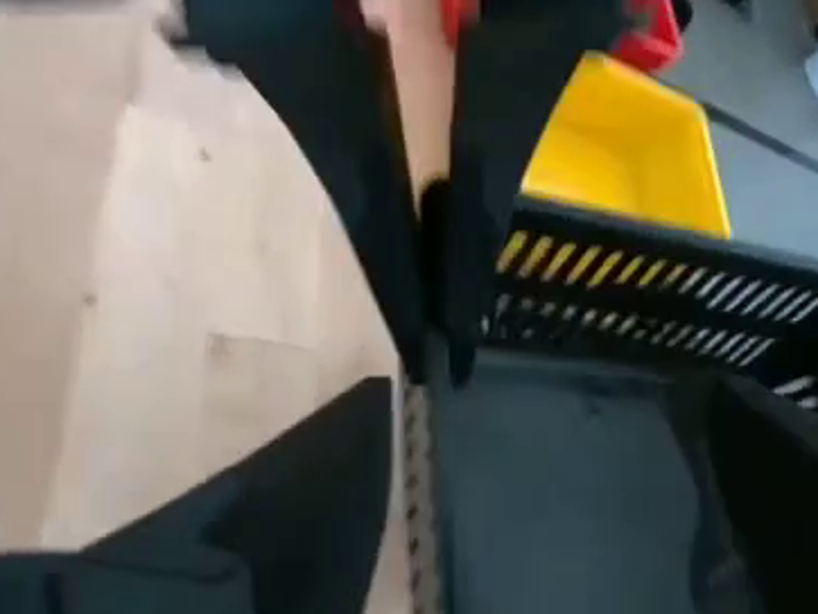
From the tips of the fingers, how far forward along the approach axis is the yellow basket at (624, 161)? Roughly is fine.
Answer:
15 inches
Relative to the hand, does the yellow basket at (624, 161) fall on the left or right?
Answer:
right
